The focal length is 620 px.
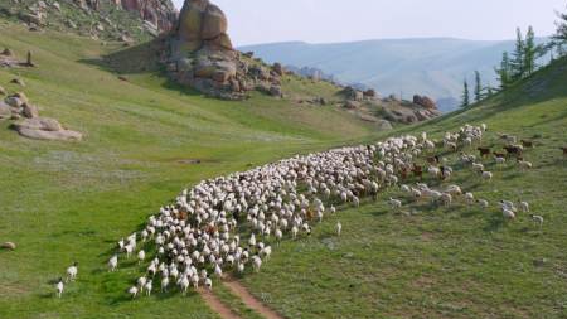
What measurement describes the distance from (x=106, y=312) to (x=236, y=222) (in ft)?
40.4

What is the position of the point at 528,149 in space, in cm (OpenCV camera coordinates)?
(1670, -68, 4163)

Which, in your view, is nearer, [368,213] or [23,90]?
[368,213]

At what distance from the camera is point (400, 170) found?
40.4m

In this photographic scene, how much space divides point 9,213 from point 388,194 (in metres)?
23.4

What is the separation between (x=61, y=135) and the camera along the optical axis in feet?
206

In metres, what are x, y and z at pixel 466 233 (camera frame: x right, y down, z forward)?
(8.84, 3.58, 29.60)

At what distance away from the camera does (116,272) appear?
99.3ft

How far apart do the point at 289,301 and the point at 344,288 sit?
7.87ft

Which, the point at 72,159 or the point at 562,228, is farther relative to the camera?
the point at 72,159

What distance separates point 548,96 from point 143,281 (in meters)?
49.9

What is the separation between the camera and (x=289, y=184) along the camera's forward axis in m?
41.8

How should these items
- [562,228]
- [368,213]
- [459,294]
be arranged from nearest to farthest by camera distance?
[459,294]
[562,228]
[368,213]

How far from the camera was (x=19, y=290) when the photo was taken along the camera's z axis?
27707 mm

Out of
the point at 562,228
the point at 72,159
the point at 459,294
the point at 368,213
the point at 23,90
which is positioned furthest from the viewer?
the point at 23,90

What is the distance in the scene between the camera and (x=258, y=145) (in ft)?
255

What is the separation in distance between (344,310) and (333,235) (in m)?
9.00

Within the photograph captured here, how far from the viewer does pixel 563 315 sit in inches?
837

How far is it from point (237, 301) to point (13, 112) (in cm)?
4689

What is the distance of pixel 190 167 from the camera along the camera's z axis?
58.9 m

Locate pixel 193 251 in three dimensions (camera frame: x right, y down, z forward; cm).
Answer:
(-459, 470, 3201)

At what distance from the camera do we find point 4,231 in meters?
35.9

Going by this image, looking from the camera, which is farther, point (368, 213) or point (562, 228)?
point (368, 213)
